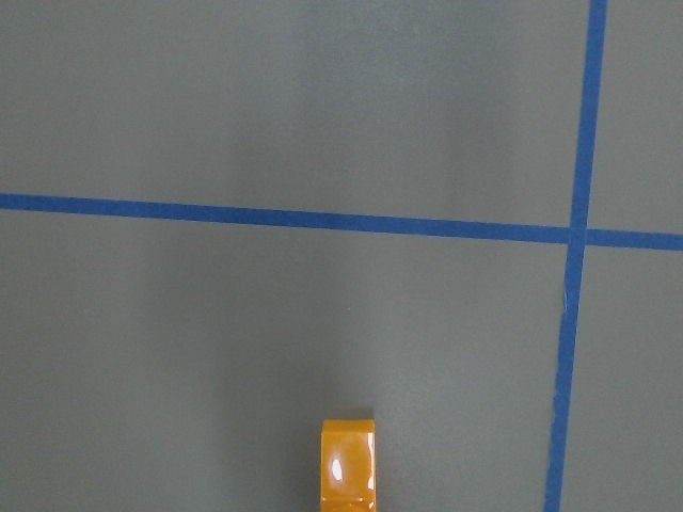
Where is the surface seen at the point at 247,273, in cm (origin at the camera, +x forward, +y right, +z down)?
(30.5, -5.9, 1.2)

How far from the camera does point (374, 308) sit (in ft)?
0.995

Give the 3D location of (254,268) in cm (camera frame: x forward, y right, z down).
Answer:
(30.5, -5.5, 0.9)

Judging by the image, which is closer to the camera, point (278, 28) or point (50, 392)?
point (278, 28)

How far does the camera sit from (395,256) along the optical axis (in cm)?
30.1

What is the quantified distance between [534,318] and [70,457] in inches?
12.05

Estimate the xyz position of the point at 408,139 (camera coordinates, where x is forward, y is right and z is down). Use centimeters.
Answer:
(29.6, 3.9, -6.9)

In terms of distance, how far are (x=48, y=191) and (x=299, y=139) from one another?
16.0 cm

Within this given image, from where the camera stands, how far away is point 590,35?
0.288 meters

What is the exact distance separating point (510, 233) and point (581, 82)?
0.097m

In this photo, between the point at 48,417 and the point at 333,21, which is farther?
the point at 48,417

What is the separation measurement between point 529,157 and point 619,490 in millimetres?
213

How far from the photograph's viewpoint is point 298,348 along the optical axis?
30.7cm

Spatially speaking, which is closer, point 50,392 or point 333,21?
point 333,21

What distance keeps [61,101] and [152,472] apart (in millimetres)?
240

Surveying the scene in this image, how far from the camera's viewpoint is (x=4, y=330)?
0.314m

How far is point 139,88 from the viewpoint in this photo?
301 millimetres

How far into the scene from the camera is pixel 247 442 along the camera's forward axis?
31.2 centimetres

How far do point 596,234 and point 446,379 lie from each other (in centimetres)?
12.5

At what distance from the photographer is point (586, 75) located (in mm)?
289

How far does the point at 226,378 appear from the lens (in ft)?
1.017
